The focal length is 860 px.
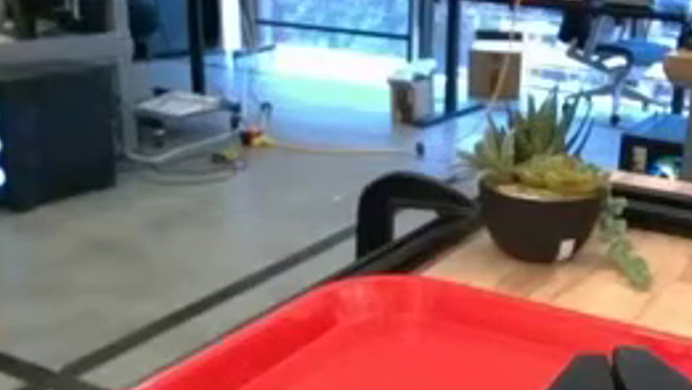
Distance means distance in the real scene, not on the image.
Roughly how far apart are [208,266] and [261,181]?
1.01m

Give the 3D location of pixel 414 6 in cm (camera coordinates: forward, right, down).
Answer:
(478.9, 39.4, -103.1)

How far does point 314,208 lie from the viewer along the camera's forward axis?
3.66m

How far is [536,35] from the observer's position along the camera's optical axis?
14.110ft

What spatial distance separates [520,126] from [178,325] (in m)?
2.10

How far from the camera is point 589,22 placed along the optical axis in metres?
3.92

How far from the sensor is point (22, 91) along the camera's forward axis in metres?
3.55

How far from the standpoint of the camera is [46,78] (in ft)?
11.87

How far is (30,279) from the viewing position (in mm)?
3020

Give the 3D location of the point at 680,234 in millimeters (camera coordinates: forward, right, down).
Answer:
(728, 297, 35)

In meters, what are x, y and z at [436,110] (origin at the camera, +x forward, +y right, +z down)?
(4.653, 0.497, -0.455)

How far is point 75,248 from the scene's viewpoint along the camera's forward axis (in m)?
3.28

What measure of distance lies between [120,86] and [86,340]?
1.63 metres

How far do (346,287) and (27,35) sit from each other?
3.58 metres

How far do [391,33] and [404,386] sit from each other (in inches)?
179.60

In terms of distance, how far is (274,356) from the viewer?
0.53m

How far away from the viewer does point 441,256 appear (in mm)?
685
